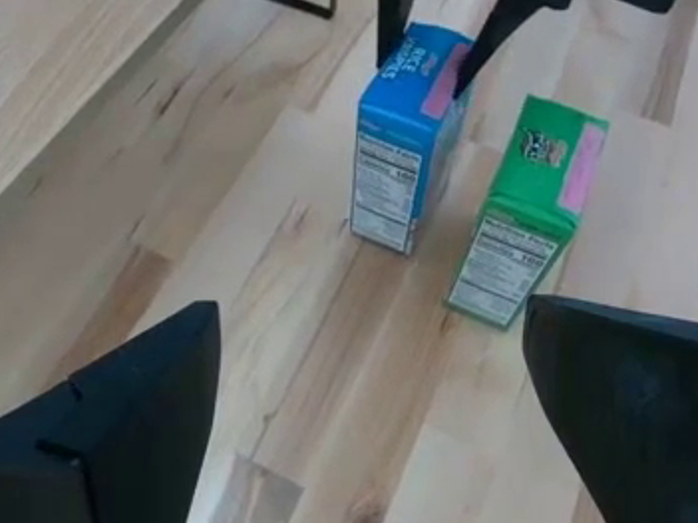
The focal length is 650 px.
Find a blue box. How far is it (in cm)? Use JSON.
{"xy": [410, 110], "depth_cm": 31.2}
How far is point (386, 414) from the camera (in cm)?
36.0
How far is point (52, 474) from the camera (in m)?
0.054
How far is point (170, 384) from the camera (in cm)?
8.1
